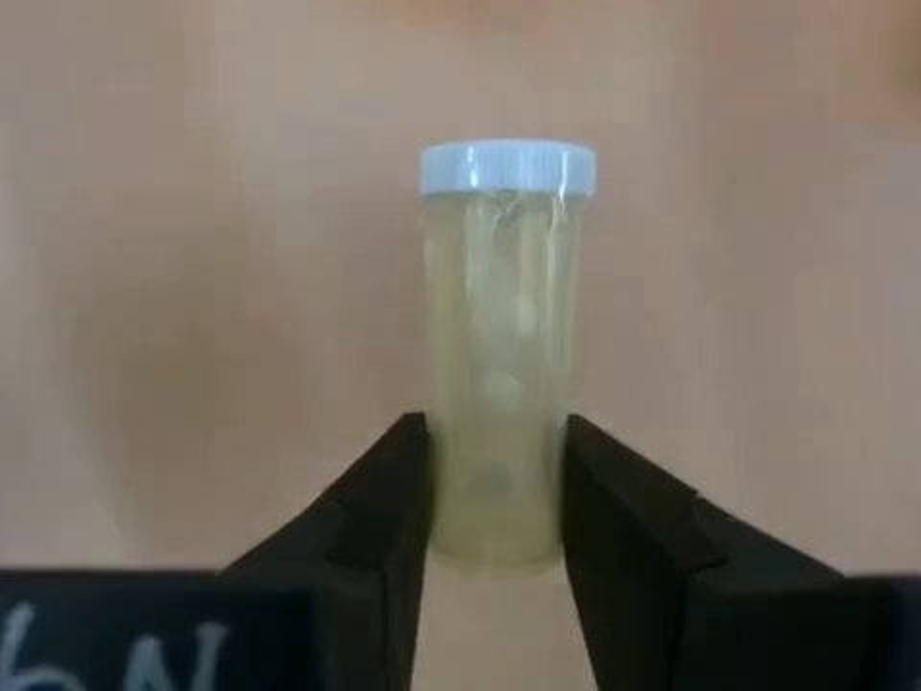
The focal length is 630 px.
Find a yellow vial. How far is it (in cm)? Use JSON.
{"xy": [503, 354], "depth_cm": 9.3}
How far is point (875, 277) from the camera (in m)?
0.159
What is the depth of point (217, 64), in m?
0.124
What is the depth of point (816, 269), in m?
0.155
